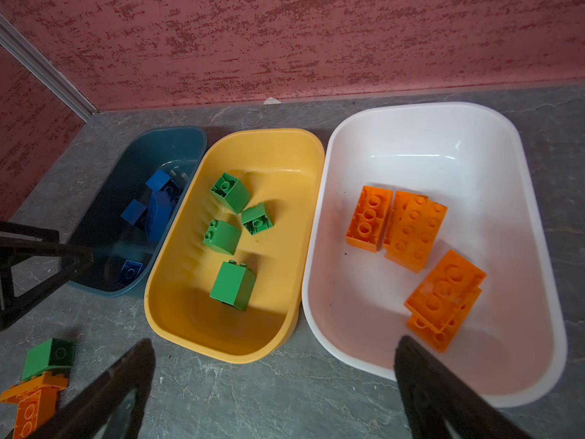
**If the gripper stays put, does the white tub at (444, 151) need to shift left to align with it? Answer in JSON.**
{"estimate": true}

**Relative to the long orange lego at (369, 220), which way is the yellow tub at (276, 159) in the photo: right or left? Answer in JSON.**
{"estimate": "left"}

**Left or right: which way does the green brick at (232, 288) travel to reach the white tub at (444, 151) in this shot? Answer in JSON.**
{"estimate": "right"}

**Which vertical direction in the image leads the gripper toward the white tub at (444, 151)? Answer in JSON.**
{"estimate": "up"}

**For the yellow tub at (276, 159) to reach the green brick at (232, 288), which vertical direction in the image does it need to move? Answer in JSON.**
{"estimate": "down"}

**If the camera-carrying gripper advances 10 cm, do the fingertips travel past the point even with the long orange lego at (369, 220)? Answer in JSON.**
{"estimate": false}

